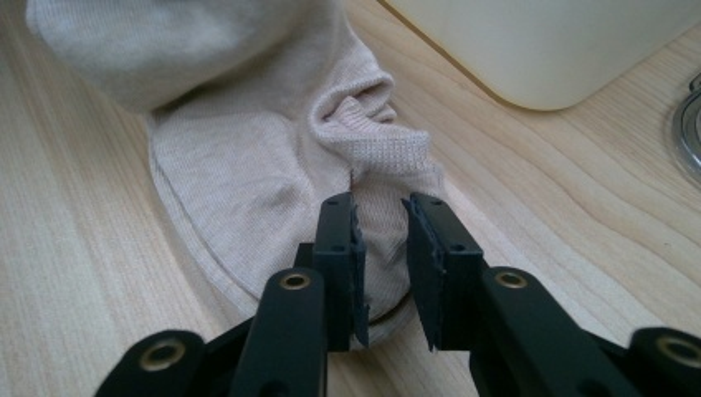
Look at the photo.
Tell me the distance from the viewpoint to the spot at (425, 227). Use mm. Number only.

79

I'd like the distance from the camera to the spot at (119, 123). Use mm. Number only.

140

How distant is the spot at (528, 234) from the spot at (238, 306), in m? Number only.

0.094

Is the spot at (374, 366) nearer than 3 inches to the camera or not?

No

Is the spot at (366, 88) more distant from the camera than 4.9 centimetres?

Yes

